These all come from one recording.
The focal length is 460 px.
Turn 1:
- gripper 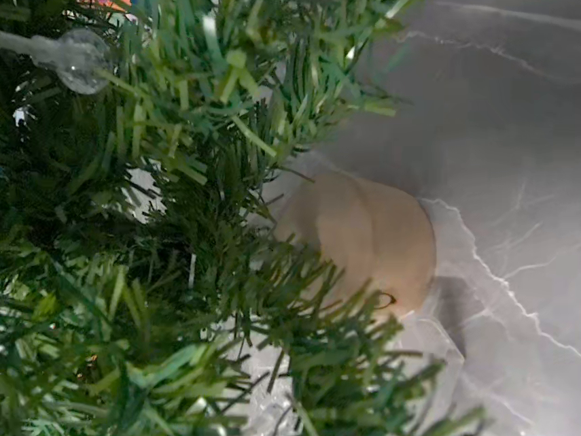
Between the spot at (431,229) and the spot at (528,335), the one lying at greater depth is the spot at (431,229).
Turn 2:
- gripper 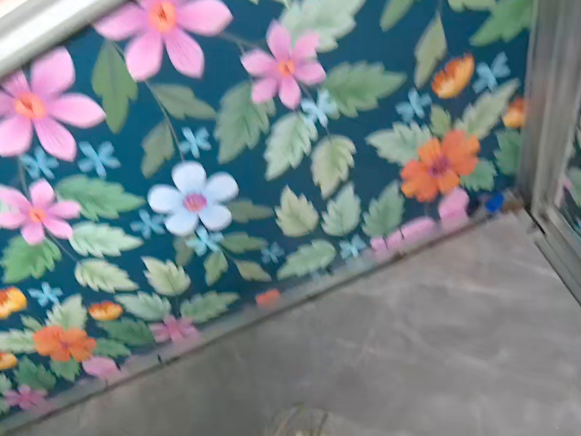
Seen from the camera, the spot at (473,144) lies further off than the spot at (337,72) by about 9.8 centimetres.
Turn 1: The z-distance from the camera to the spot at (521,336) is 21.2 centimetres.
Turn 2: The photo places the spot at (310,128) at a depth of 41.7 centimetres.
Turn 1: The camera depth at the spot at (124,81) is 12.3 centimetres.
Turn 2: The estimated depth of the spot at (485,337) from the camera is 48.2 centimetres.
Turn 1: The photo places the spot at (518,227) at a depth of 22.3 centimetres.
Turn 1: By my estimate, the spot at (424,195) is 26.5 centimetres from the camera.
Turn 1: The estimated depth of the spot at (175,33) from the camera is 12.2 centimetres.
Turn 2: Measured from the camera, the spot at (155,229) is 45.2 centimetres away.
